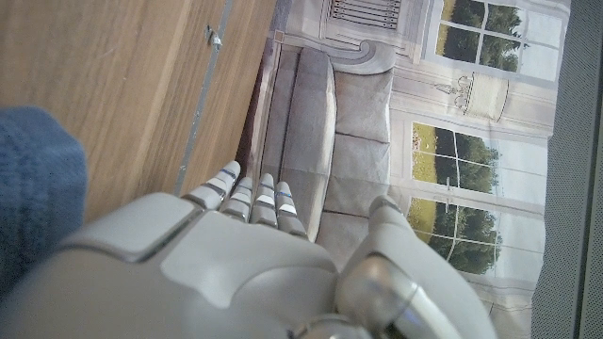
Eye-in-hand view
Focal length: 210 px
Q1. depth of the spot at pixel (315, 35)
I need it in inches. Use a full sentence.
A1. The camera is separated from the spot at pixel (315, 35) by 21.7 in.

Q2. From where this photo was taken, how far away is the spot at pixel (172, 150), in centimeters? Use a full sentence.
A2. From the lens, the spot at pixel (172, 150) is about 21.7 cm away.

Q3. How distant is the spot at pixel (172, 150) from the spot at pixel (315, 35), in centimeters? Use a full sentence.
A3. The straight-line distance between the spot at pixel (315, 35) and the spot at pixel (172, 150) is 49.2 cm.

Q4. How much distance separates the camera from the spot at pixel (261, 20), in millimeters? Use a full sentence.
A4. Along the camera's viewing axis, the spot at pixel (261, 20) is 443 mm out.

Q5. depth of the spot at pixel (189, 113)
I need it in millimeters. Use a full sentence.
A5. The estimated depth of the spot at pixel (189, 113) from the camera is 234 mm.

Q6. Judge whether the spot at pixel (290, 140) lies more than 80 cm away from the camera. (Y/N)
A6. N

